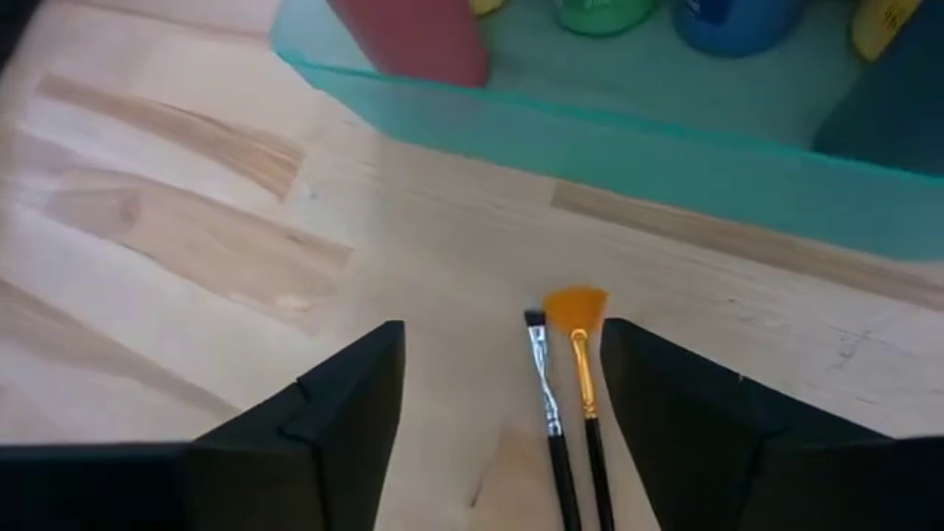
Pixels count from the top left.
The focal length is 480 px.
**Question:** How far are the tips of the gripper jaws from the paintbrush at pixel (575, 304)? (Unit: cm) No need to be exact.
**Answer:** I'd put it at 9 cm.

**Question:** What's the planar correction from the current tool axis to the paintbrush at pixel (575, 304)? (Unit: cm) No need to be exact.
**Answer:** The alignment correction needed for the paintbrush at pixel (575, 304) in the gripper frame is 3 cm right and 3 cm down.

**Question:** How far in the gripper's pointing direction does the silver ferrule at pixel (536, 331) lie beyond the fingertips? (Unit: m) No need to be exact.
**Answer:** 0.07 m more.

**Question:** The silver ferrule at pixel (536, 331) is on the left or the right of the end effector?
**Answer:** I'm going with right.

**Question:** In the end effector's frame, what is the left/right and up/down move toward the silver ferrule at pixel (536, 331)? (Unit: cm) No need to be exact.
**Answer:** The gripper should go 2 cm right and 4 cm down.

